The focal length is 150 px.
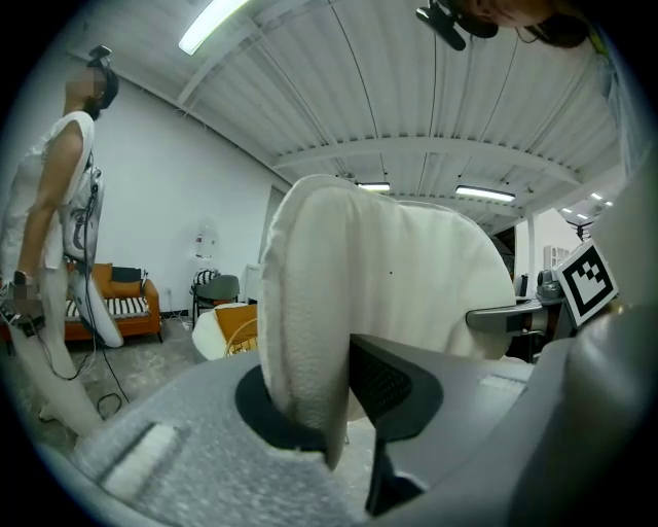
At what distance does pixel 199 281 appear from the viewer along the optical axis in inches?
49.04

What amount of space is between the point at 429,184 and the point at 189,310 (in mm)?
4523

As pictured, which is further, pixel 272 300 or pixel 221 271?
pixel 221 271

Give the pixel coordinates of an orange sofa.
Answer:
[123,305]

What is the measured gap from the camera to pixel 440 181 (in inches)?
93.12

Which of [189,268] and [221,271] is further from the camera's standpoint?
[221,271]

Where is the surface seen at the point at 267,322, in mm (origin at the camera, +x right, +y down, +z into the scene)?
(-31, 30, 70)

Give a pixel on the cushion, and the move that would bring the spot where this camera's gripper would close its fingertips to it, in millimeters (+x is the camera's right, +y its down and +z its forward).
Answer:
(411, 278), offset (77, -35, 43)

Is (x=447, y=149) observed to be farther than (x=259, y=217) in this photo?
No

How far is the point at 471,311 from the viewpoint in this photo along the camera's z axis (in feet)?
0.49

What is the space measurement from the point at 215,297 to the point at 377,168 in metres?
3.05

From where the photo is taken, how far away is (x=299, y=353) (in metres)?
0.07

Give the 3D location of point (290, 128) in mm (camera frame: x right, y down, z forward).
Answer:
(-576, -1875, 1756)

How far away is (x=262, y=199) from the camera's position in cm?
263.6

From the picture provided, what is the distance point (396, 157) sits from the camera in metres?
2.10

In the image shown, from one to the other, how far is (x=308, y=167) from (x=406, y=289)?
3.24 meters

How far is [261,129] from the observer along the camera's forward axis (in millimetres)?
1753

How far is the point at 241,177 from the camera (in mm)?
2133

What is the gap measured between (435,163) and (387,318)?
2.89 metres
